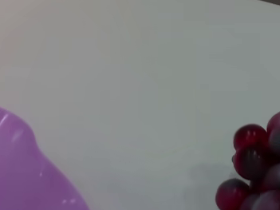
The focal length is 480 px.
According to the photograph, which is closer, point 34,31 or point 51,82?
point 51,82

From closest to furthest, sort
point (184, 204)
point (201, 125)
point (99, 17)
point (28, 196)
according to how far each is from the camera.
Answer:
point (28, 196) → point (184, 204) → point (201, 125) → point (99, 17)

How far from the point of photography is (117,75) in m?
0.36

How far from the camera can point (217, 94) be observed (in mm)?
354

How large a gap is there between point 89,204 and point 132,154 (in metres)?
0.05

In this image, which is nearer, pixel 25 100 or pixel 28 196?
pixel 28 196

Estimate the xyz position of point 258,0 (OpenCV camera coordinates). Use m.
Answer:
(0.119, -0.104, 0.485)

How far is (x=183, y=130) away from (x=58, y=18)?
174mm

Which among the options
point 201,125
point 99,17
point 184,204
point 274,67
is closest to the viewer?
point 184,204

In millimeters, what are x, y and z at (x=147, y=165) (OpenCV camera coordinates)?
(5, 37, 291)

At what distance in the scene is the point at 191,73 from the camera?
0.38 meters

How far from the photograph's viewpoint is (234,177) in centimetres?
28.7

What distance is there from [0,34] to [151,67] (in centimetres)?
12.5

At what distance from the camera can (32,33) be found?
40.4 centimetres

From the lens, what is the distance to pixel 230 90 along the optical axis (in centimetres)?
35.9

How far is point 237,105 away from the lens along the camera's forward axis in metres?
0.34

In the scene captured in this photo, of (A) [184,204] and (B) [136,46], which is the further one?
(B) [136,46]

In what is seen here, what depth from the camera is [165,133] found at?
316mm

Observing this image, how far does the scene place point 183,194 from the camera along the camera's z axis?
274 millimetres

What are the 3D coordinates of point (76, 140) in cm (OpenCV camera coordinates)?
(-4.0, 2.2, 30.5)

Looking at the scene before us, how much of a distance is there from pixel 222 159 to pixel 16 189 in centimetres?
13.5

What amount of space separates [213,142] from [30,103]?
0.411 ft

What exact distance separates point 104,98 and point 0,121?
0.380 feet
